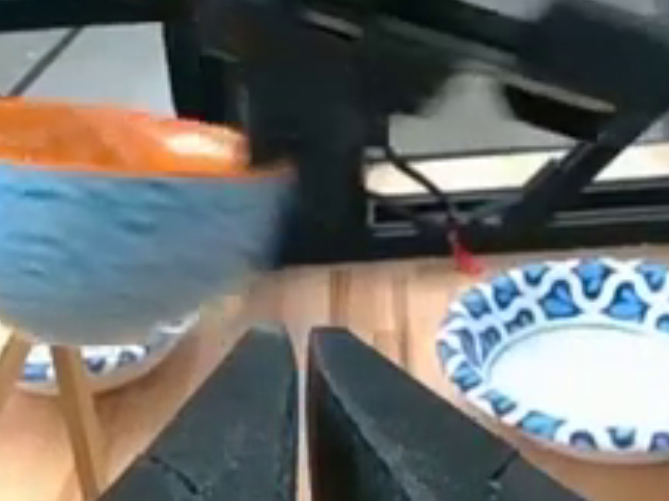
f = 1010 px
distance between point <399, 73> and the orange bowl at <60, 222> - 0.10 m
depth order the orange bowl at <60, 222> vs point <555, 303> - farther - Point <555, 303>
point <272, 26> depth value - 0.27 m
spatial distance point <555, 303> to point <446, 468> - 0.59 m
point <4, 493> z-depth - 0.55 m
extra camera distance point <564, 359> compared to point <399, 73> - 0.34 m
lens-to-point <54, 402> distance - 0.62 m
